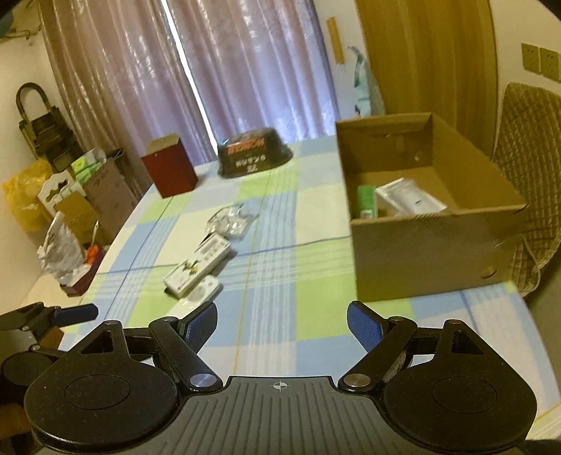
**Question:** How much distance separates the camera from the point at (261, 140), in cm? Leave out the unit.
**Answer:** 62.2

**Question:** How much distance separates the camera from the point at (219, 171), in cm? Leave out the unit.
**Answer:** 69.7

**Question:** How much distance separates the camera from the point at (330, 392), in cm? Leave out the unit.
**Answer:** 5.3

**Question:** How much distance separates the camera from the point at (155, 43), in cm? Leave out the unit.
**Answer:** 108.4

